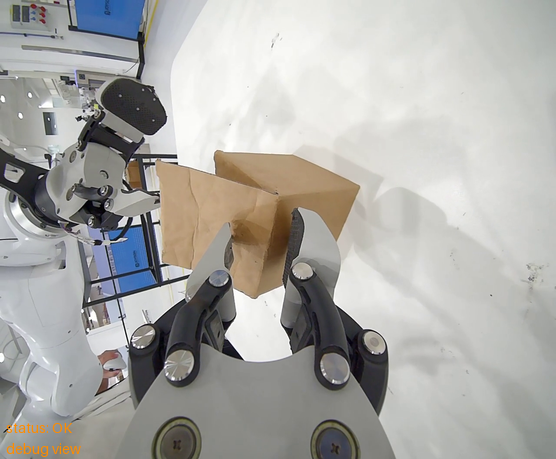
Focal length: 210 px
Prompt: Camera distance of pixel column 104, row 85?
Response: About 7 in.

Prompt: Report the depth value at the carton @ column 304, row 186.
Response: About 5 in.

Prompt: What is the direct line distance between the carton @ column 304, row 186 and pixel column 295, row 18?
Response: About 6 in.

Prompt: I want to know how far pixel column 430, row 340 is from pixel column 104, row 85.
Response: About 12 in.

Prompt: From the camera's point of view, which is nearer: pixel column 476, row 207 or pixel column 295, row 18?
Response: Pixel column 476, row 207.

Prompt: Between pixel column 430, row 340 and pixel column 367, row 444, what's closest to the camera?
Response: Pixel column 367, row 444.

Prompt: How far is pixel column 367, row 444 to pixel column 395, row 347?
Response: About 5 in.

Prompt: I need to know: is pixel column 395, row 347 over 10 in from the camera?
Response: Nope.

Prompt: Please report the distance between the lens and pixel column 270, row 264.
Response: About 5 in.

